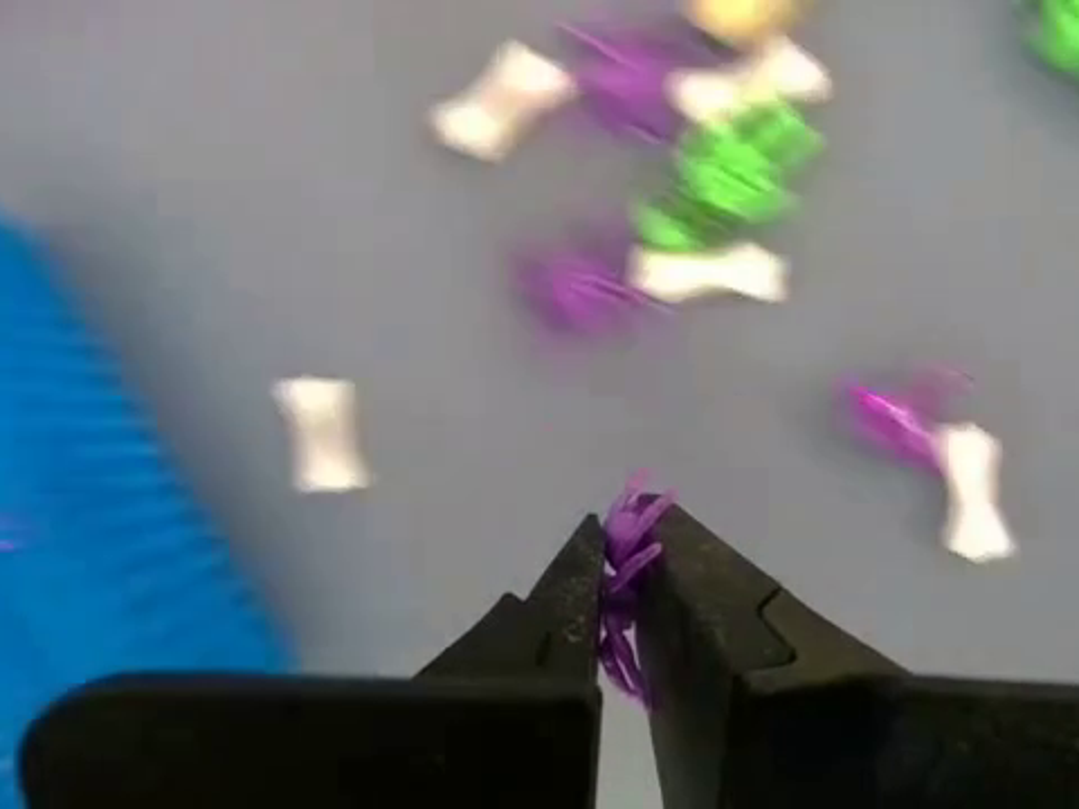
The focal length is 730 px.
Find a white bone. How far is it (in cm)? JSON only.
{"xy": [315, 401], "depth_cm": 15.8}
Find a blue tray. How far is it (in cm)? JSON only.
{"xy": [14, 565], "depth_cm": 17.4}
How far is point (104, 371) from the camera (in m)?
0.170
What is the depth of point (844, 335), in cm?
14.5
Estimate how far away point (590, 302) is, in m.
0.150
